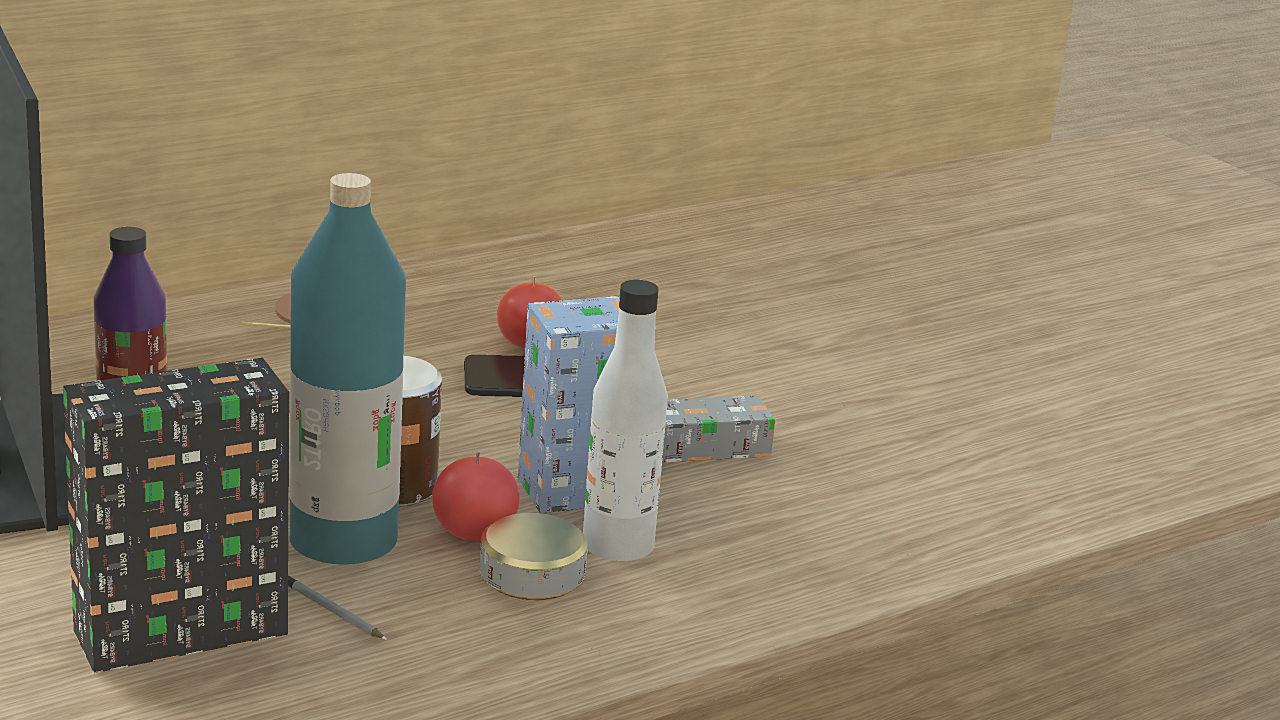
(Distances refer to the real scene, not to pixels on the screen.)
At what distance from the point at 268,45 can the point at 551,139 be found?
1.297 feet

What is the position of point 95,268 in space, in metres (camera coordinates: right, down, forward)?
(-0.578, -0.097, 2.298)

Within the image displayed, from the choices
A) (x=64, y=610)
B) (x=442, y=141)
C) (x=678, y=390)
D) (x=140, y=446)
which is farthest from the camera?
(x=442, y=141)

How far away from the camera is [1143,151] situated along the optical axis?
2.786 metres

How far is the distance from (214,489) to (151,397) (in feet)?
0.270

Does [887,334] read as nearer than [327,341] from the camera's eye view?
No

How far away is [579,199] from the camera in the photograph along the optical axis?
8.604 feet

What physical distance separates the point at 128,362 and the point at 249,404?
13.29 inches

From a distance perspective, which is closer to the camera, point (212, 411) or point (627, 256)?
point (212, 411)

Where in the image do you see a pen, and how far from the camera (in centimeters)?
(334, 608), 165.9 centimeters

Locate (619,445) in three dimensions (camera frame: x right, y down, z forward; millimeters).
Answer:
(-16, 68, 1721)

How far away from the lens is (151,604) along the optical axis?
5.134ft

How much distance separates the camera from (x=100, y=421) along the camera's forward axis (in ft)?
4.869

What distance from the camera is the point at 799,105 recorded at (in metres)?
2.759

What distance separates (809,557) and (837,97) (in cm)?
112.1

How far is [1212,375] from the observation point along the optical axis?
7.154ft

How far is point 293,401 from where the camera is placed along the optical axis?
1692 mm

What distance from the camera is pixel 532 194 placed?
2580mm
